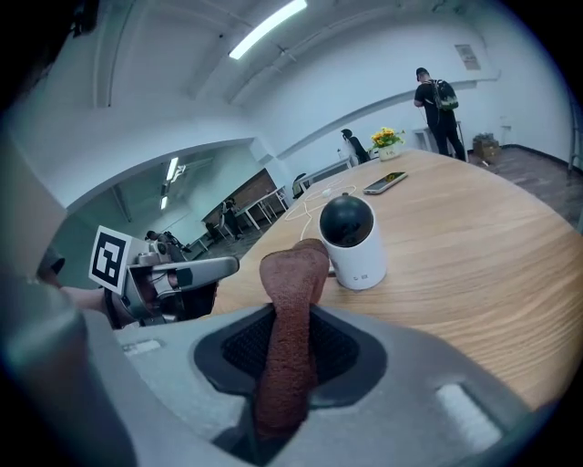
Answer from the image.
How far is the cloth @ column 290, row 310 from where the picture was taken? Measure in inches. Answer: about 3.4 in
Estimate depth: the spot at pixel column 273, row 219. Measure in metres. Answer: about 3.910 m
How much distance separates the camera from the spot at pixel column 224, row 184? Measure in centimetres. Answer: about 420.5 cm
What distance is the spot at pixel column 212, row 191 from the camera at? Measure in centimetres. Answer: about 458.3 cm
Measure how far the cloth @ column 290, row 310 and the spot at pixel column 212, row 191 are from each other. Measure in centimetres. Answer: about 567.3 cm
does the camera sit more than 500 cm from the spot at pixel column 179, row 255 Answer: no
